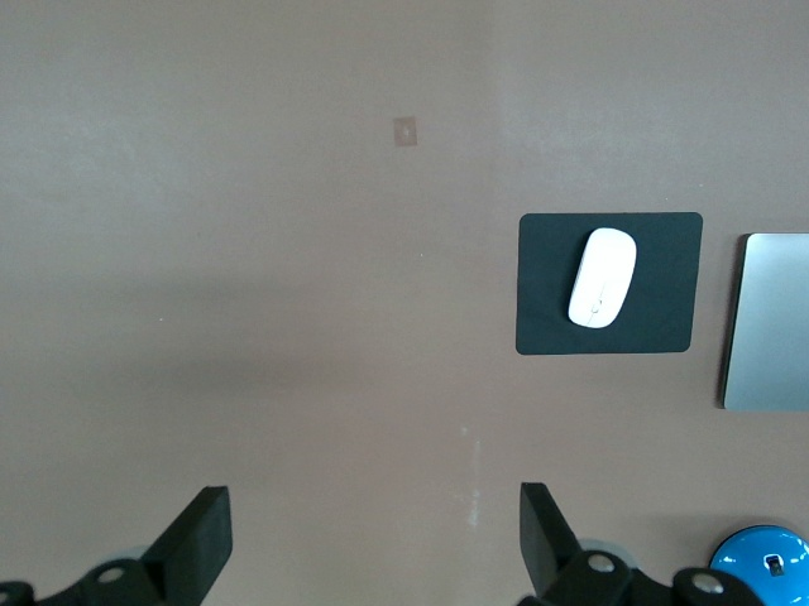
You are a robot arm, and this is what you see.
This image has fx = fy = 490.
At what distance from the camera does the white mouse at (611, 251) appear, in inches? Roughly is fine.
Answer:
about 21 in
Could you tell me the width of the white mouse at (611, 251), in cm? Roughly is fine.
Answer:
about 6 cm
